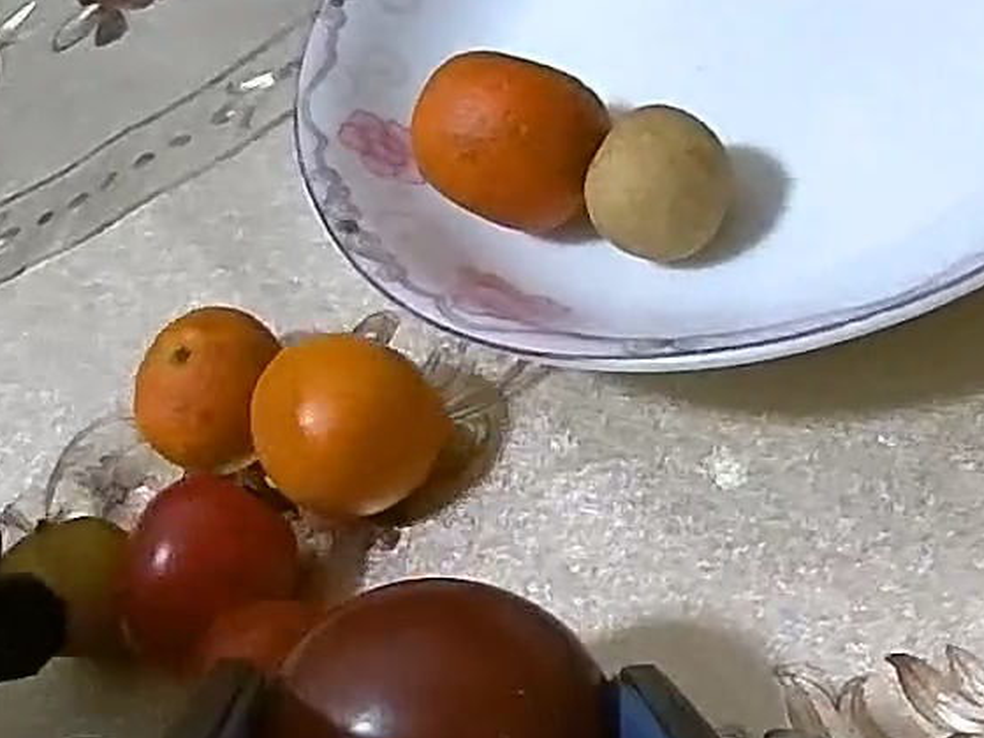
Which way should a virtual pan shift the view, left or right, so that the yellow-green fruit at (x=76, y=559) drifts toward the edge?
Right

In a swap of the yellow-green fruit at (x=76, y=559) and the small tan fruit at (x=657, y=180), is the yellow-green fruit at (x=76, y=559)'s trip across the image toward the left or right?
Right

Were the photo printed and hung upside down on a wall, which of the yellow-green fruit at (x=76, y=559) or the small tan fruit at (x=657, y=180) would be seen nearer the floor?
The small tan fruit

